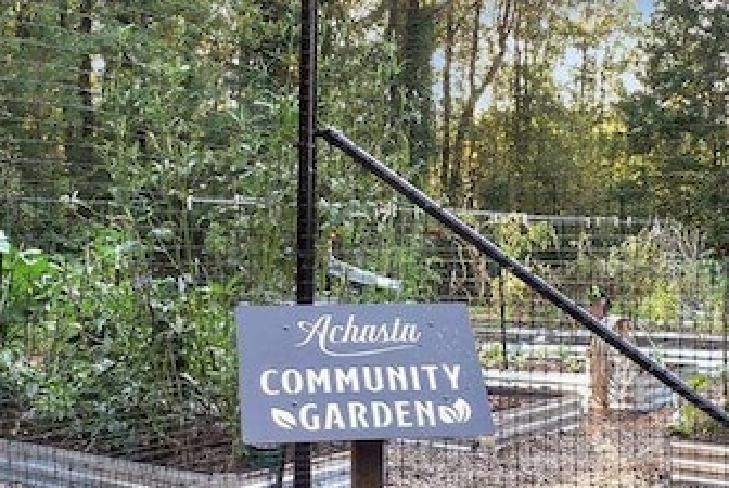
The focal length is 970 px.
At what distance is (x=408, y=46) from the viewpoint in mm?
15661

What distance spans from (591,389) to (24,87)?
4.89 m

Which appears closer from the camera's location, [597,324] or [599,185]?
[597,324]

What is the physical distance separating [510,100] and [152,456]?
10.3 m

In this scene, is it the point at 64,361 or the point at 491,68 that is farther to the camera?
the point at 491,68

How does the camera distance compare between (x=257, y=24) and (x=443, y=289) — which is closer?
(x=257, y=24)

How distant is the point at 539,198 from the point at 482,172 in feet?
8.93

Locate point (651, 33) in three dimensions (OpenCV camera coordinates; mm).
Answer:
(3765, -2753, 12594)

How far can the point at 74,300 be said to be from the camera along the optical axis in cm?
509

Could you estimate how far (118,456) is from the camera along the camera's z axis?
4.48 meters

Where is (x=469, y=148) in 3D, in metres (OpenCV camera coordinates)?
(1.39, -1.26, 12.75)

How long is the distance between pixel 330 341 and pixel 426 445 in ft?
10.6

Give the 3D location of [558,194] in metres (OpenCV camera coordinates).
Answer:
(1.71, -0.44, 8.48)

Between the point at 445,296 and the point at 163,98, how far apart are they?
3625mm

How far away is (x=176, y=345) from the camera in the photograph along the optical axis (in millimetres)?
4457

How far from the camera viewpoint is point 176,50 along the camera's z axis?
13.9ft

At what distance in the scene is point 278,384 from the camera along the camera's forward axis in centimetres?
243

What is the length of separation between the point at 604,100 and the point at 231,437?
7624mm

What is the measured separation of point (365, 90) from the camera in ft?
16.8

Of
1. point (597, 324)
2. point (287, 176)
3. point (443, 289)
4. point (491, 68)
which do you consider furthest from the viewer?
point (491, 68)

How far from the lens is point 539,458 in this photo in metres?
5.47

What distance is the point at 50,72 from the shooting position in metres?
3.74

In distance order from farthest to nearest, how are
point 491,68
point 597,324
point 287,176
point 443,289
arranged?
1. point 491,68
2. point 443,289
3. point 287,176
4. point 597,324
